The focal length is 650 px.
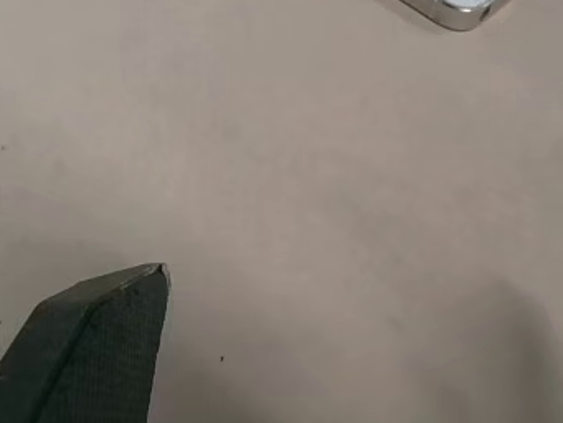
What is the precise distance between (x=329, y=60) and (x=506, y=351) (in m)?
0.081

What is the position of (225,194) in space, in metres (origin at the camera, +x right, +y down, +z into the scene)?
(-0.011, -0.003, 0.136)

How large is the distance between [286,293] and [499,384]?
0.140ft

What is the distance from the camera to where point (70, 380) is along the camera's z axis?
2.69 inches

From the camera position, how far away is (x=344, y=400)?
0.112 metres

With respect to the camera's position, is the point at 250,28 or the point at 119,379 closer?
the point at 119,379

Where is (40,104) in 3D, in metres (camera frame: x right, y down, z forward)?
(-0.051, -0.023, 0.146)

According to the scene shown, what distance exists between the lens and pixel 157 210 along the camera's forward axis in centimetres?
13.3

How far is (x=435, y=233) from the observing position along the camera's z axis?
13.3cm

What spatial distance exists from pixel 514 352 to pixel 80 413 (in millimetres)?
81

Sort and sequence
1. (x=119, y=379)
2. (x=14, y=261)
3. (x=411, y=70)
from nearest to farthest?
(x=119, y=379) < (x=14, y=261) < (x=411, y=70)

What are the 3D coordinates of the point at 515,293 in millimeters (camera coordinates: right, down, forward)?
(46, 16, 126)

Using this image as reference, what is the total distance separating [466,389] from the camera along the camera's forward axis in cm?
11.4

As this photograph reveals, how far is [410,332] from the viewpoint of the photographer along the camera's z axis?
12.0cm

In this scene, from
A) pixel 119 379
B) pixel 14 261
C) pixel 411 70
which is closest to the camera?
pixel 119 379

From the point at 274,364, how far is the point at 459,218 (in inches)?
1.98

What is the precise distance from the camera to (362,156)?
0.144 meters

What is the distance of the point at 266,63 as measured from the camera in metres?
0.158

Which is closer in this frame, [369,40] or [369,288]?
[369,288]

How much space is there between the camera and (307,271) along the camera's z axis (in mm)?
127

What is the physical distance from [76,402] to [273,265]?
0.062 meters
